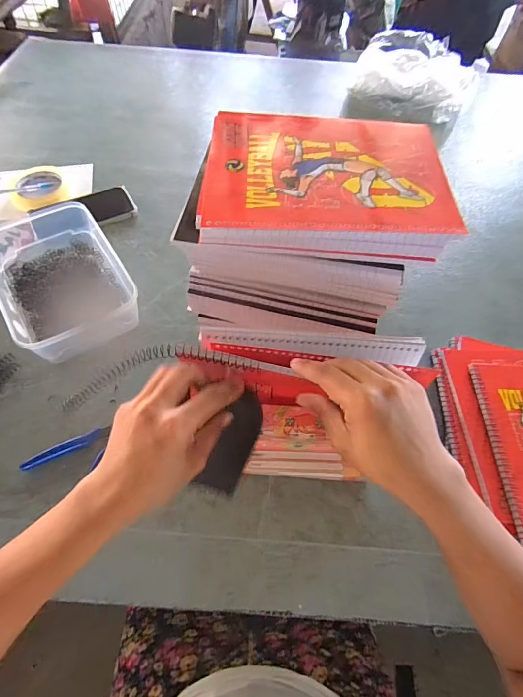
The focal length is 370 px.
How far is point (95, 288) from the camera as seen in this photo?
1.855 feet

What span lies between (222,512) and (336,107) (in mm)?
948

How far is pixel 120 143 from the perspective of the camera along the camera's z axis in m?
0.790

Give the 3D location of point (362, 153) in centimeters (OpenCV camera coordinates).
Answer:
(8.7, -16.8, 32.1)

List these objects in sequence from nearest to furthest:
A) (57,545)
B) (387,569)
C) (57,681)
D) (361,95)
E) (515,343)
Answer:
1. (57,545)
2. (387,569)
3. (515,343)
4. (361,95)
5. (57,681)

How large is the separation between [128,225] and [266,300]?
39.2 cm

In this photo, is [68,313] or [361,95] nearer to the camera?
[68,313]

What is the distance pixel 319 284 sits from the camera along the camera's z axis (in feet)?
1.116

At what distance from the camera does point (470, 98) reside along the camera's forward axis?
0.896 meters

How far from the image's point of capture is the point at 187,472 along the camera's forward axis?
10.71 inches

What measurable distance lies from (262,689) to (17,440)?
1.307 ft

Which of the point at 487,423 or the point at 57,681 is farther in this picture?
the point at 57,681

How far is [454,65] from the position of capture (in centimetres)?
91.4

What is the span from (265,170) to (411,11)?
1966 millimetres

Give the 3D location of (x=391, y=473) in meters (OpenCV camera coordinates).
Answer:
(0.088, 0.084, 0.252)

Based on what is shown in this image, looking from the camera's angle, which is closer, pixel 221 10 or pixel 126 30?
pixel 221 10

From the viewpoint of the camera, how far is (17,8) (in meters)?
1.682

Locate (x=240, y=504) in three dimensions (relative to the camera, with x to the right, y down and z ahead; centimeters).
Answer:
(-2.4, 17.8, 42.5)

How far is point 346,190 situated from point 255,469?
0.302 metres

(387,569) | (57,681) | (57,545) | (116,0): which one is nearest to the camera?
(57,545)

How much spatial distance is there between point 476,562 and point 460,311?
438mm

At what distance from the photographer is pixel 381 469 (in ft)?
0.833

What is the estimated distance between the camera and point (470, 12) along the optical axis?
1.472 metres
